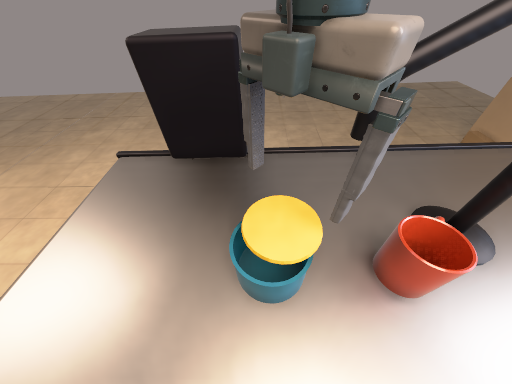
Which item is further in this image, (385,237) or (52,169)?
(52,169)

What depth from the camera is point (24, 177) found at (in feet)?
6.056

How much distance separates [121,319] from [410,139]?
264.8 centimetres

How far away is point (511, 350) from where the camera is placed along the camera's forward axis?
0.239 meters

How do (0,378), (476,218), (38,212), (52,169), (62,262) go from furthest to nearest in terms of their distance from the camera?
(52,169), (38,212), (62,262), (476,218), (0,378)

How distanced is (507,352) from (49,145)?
3.412 metres

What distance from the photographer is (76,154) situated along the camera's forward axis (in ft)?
6.868

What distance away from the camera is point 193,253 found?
0.344 metres

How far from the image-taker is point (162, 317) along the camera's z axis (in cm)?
27.7

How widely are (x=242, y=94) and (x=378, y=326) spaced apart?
342 mm

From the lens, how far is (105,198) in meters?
0.448

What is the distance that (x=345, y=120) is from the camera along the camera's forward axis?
7.929ft

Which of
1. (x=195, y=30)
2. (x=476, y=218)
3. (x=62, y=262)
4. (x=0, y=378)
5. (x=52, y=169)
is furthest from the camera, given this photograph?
(x=52, y=169)

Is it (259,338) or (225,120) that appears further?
(225,120)

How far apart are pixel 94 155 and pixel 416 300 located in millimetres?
2681

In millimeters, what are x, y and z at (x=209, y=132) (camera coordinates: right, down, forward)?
(-114, -145, 481)

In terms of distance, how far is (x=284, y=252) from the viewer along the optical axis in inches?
9.80

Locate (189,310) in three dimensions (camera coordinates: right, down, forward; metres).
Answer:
(-0.095, 0.170, 0.282)

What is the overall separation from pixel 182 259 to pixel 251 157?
211mm

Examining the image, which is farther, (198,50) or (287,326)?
(198,50)

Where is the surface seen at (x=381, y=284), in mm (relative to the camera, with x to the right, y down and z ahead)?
(189, 140, 297)

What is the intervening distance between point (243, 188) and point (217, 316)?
257 millimetres

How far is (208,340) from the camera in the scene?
256 mm
